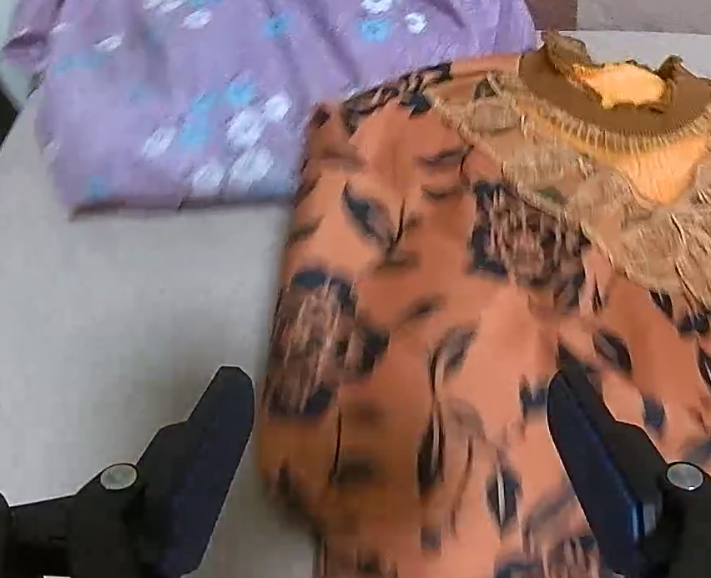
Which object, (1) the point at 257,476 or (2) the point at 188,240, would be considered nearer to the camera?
(1) the point at 257,476

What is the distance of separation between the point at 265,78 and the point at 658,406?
1.117ft

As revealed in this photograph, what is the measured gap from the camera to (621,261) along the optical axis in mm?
268

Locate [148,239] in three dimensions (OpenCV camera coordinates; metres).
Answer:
(-0.165, -0.036, 0.384)

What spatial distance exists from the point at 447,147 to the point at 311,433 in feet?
0.611

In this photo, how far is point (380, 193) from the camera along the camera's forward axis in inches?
11.58

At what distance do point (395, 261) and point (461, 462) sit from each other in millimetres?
111

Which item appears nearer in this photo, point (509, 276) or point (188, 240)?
point (509, 276)

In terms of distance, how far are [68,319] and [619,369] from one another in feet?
1.234

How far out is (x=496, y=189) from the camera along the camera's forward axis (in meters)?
0.293

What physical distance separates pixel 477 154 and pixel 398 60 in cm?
11.0

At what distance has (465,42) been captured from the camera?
35.7 cm

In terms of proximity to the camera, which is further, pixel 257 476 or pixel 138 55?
pixel 138 55

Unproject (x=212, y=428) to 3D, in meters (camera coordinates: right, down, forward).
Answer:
(-0.028, 0.028, 0.096)

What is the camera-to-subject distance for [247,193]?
14.36 inches

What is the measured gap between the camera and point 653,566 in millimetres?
62

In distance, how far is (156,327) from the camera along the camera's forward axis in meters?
0.340

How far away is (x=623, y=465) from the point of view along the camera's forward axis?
7.9 centimetres

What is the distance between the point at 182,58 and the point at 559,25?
14.07 inches

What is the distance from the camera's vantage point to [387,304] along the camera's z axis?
0.868 feet

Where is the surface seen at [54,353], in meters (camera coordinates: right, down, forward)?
(-0.228, 0.054, 0.342)
